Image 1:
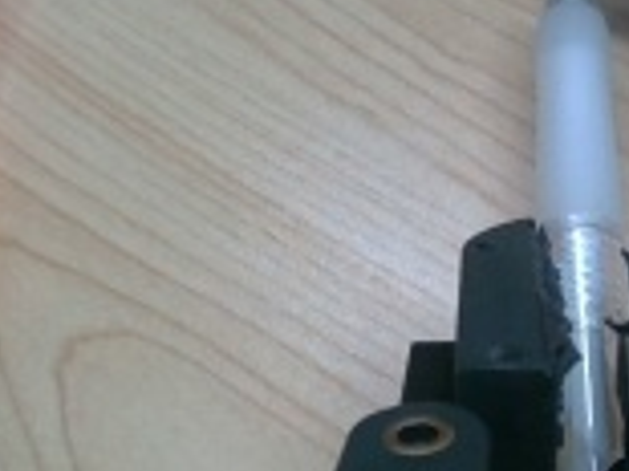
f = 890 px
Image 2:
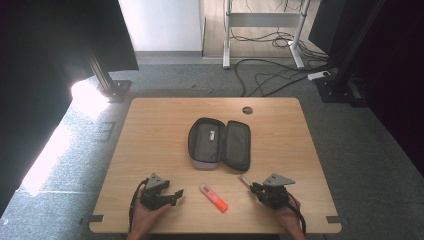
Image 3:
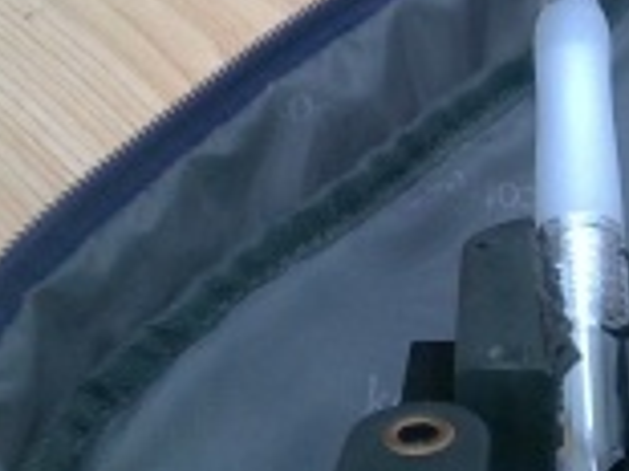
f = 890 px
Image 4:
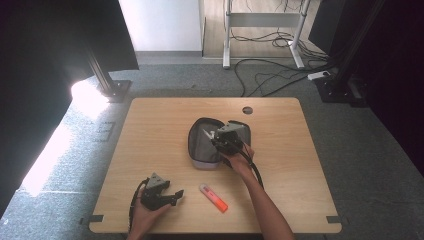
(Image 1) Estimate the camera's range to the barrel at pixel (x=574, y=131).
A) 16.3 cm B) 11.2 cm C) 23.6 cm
B
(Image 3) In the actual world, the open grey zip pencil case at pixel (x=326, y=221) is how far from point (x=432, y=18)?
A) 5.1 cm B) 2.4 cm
A
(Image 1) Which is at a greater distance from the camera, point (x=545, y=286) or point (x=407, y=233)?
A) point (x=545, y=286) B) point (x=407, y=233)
B
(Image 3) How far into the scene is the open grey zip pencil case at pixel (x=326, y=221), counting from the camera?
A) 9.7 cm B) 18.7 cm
B
